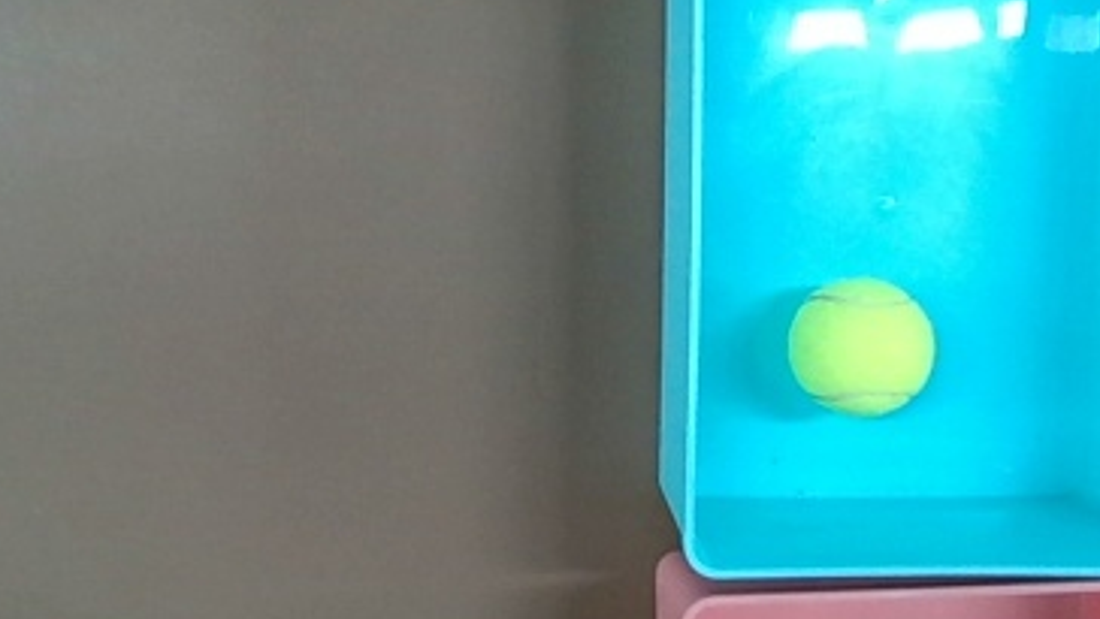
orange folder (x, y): Not in this picture
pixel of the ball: (x=862, y=345)
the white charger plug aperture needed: No white charger plug visible
